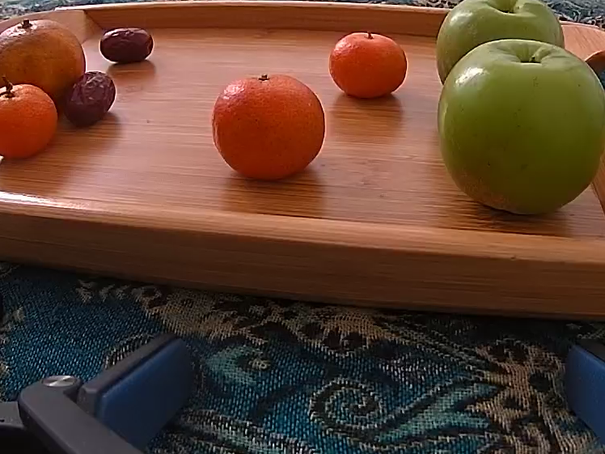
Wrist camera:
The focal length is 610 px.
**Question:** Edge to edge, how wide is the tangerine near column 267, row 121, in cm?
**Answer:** ~4.0 centimetres

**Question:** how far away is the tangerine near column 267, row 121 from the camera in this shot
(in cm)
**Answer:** ~20.1 centimetres

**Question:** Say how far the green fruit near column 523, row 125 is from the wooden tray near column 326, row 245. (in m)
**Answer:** ~0.069 metres

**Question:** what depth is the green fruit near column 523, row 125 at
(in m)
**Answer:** ~0.175 metres

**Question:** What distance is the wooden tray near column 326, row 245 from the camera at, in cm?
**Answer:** ~15.5 centimetres

